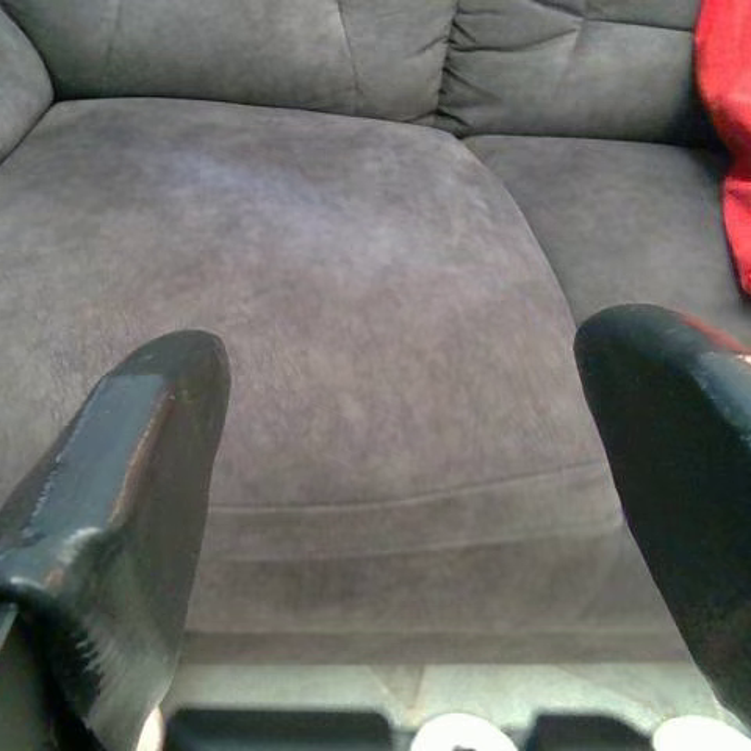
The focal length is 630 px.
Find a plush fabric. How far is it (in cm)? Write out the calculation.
Position in the image: (334, 55)
Edge pixels: (46, 60), (443, 60)
Size in pixels = 443 - 46 = 397 px
Physical size ≈ 43.9 cm
Depth = focal length · physical size / size in pixels = 630 · 43.9 / 397 = 69.7 cm
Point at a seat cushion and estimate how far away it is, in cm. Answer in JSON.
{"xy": [625, 215], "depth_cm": 57.7}
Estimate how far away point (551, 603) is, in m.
0.451
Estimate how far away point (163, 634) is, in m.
0.070
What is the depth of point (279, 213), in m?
0.478
